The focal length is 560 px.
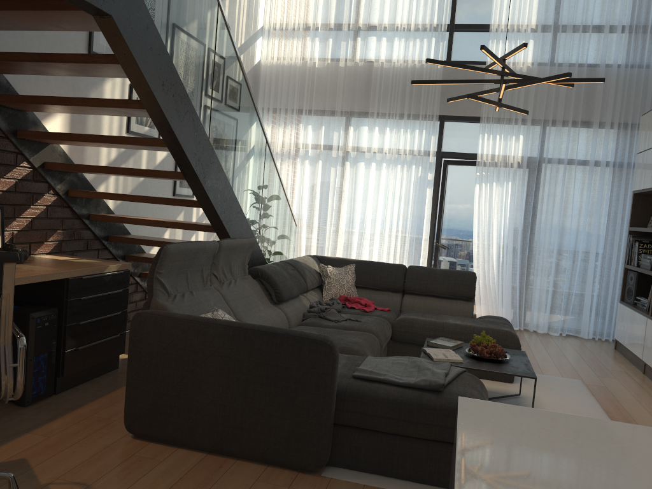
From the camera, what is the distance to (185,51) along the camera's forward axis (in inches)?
127

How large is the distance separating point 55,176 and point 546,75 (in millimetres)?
5207

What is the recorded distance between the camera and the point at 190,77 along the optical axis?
3.32 m

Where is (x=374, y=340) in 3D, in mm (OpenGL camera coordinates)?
(321, -644, -3768)

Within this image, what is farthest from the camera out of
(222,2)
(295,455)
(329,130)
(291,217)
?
(329,130)

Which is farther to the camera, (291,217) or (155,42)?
(291,217)

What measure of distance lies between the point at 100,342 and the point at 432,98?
15.6ft

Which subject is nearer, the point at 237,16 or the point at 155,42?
the point at 155,42

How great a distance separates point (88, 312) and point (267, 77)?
453 centimetres

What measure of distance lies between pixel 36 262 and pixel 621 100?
6.09 metres

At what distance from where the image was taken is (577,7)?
250 inches

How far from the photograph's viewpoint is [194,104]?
3401 mm

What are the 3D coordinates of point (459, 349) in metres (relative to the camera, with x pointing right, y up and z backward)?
(0.93, -0.73, -3.92)

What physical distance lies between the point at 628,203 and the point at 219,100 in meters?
4.95

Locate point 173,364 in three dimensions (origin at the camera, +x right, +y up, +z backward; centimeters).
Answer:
(-74, -58, -274)

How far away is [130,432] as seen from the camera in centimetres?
284

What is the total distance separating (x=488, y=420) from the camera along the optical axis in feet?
3.66

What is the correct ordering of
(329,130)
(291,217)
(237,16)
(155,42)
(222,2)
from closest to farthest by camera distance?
(155,42) → (291,217) → (222,2) → (237,16) → (329,130)

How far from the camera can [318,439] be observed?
8.48 ft

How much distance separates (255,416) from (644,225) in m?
5.03

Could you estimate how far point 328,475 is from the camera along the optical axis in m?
2.63

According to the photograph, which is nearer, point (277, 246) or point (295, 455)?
point (295, 455)

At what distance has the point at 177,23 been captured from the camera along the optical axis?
313 centimetres
